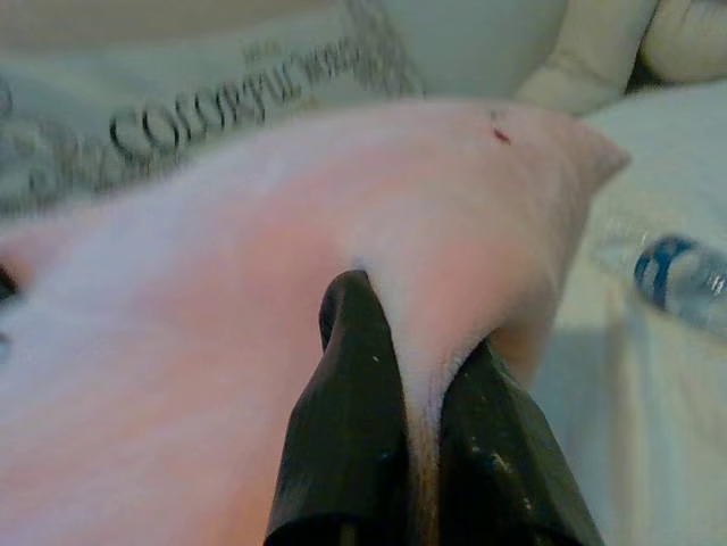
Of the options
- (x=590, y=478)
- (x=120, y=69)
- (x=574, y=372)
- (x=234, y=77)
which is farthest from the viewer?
(x=234, y=77)

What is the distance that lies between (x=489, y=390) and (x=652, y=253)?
44.0 centimetres

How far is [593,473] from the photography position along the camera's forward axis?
316mm

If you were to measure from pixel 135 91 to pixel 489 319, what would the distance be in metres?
0.644

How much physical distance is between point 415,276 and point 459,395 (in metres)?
0.024

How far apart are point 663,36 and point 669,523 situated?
988mm

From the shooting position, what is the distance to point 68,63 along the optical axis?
527 millimetres

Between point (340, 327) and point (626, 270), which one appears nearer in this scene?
point (340, 327)

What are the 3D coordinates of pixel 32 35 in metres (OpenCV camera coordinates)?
(-0.353, -0.259, 0.504)

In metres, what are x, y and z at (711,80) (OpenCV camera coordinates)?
(0.684, -0.378, 0.891)

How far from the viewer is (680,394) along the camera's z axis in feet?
1.140

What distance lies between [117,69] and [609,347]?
62.9 centimetres

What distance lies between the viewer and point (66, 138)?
0.507m

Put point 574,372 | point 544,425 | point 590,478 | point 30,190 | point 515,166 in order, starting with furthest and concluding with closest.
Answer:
1. point 30,190
2. point 574,372
3. point 590,478
4. point 515,166
5. point 544,425

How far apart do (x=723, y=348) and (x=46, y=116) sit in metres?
0.678

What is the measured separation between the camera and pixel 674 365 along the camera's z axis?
1.212 feet

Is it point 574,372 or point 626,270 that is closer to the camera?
point 574,372

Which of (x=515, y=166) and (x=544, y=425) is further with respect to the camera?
(x=515, y=166)

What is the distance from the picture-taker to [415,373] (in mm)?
64

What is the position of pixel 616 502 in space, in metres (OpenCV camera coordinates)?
(0.165, 0.145, 0.296)

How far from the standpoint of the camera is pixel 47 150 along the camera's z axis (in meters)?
0.487

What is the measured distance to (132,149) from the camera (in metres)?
0.565

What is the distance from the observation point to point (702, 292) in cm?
39.9
